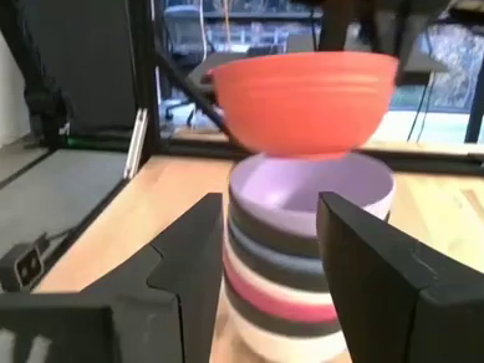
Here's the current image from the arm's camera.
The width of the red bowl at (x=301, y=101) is 71 mm.
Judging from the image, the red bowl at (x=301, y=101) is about 114 mm long.
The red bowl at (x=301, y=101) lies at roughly 253 mm from the camera.
